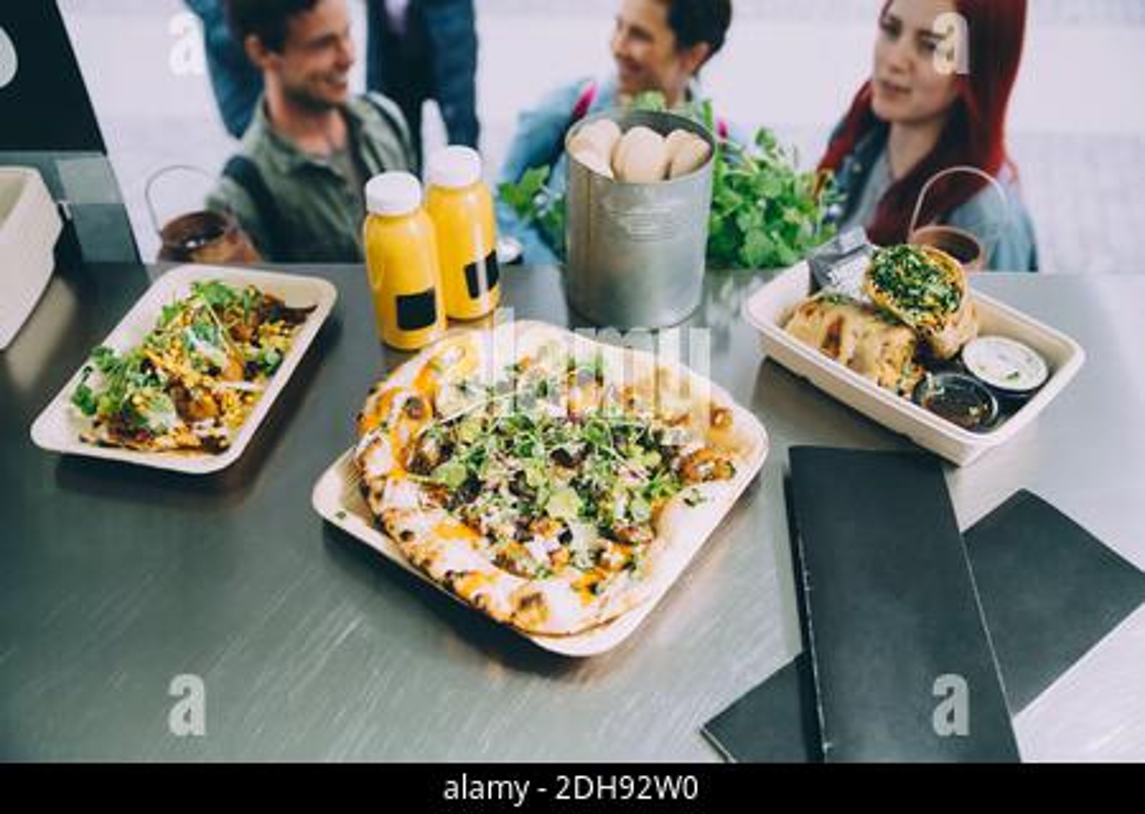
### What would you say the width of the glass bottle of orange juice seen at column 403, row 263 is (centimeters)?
approximately 4.8 centimeters

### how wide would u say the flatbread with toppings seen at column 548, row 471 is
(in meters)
approximately 0.253 meters

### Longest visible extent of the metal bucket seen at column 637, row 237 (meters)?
approximately 0.152 meters

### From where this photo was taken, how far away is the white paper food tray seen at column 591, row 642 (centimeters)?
approximately 84.6 centimeters

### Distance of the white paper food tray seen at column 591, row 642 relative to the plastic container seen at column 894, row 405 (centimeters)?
approximately 26.8 centimeters

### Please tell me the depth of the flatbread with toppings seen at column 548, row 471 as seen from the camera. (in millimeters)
approximately 928 millimeters

